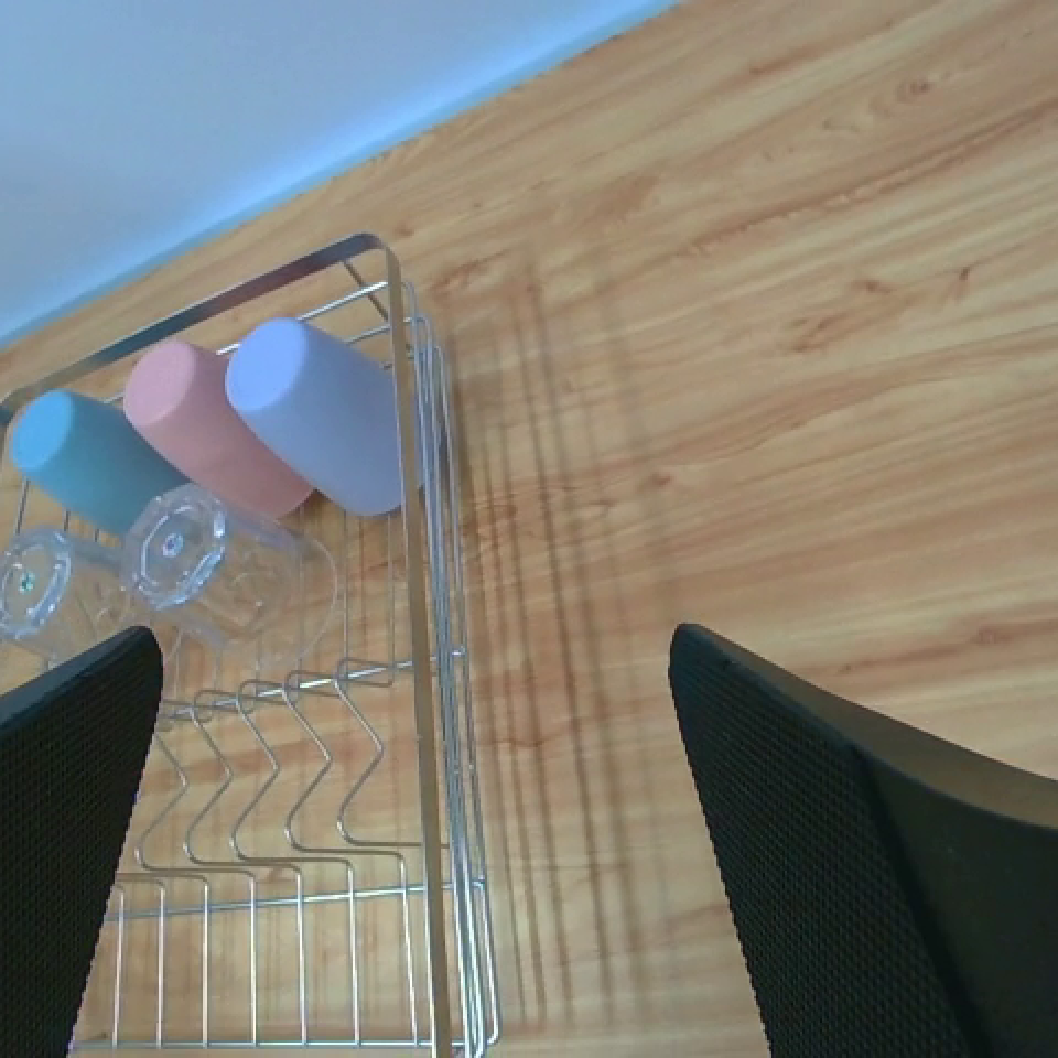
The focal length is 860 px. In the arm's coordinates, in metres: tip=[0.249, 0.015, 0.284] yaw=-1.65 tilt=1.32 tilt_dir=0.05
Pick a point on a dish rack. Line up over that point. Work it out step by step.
Dish rack: at (303, 902)
Going straight down, the gripper lands at: (716, 799)
Offset right in the image ≈ -0.215 m
Offset up in the image ≈ -0.040 m
Image right, in the arm's axes = (cos(yaw), sin(yaw)) = (cos(-1.65), sin(-1.65)) = (-0.079, -0.997)
Image up, in the arm's axes = (-sin(yaw), cos(yaw)) = (0.997, -0.079)
Move = offset right × image right + offset up × image up = -0.215 × (-0.079, -0.997) + (-0.040) × (0.997, -0.079) = (-0.023, 0.218) m
Target = tip + move = (0.249, 0.015) + (-0.023, 0.218) = (0.226, 0.233) m
Distance to move = √((-0.023)² + 0.218²) = 0.219 m
Lined up before moving (within 0.02 m)? 0.219 ≥ 0.02, so no
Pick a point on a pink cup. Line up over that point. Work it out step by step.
Pink cup: at (179, 408)
Going straight down, the gripper lands at: (716, 799)
Offset right in the image ≈ -0.216 m
Offset up in the image ≈ 0.192 m
Image right, in the arm's axes = (cos(yaw), sin(yaw)) = (cos(-1.65), sin(-1.65)) = (-0.079, -0.997)
Image up, in the arm's axes = (-sin(yaw), cos(yaw)) = (0.997, -0.079)
Move = offset right × image right + offset up × image up = -0.216 × (-0.079, -0.997) + 0.192 × (0.997, -0.079) = (0.208, 0.200) m
Target = tip + move = (0.249, 0.015) + (0.208, 0.200) = (0.457, 0.215) m
Distance to move = √(0.208² + 0.200²) = 0.289 m
Lined up before moving (within 0.02 m)? 0.289 ≥ 0.02, so no
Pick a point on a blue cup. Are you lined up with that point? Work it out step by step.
Blue cup: at (76, 446)
Going straight down, the gripper lands at: (716, 799)
Offset right in the image ≈ -0.299 m
Offset up in the image ≈ 0.196 m
Image right, in the arm's axes = (cos(yaw), sin(yaw)) = (cos(-1.65), sin(-1.65)) = (-0.079, -0.997)
Image up, in the arm's axes = (-sin(yaw), cos(yaw)) = (0.997, -0.079)
Move = offset right × image right + offset up × image up = -0.299 × (-0.079, -0.997) + 0.196 × (0.997, -0.079) = (0.219, 0.283) m
Target = tip + move = (0.249, 0.015) + (0.219, 0.283) = (0.468, 0.298) m
Distance to move = √(0.219² + 0.283²) = 0.358 m
Lined up (within 0.02 m)? 0.358 ≥ 0.02, so no
